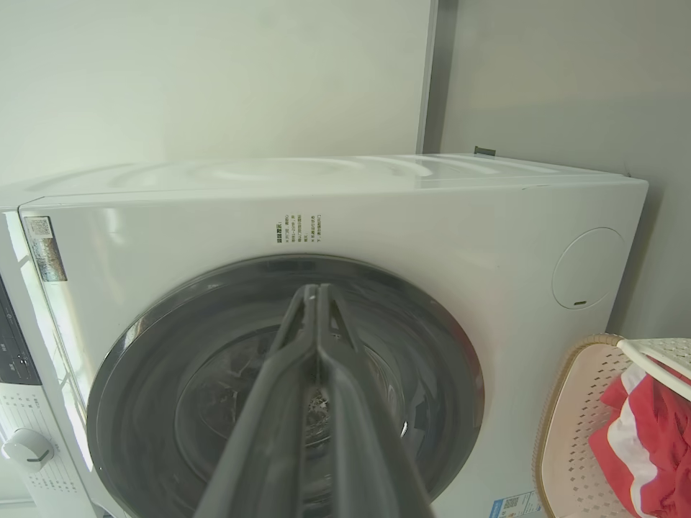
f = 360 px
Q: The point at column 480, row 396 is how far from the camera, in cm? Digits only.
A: 45.3
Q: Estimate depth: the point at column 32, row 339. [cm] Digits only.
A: 37.4
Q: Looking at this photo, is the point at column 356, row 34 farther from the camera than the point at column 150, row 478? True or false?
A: True
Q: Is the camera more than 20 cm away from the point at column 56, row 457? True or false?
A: True
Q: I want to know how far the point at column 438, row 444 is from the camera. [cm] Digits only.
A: 47.8
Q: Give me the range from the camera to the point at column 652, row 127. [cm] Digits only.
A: 46.4
